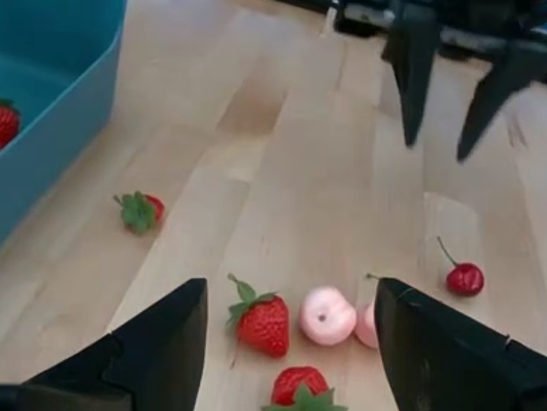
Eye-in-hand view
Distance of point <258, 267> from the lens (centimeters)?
30.6

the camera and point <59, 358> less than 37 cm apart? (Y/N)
Y.

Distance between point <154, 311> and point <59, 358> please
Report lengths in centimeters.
18.6

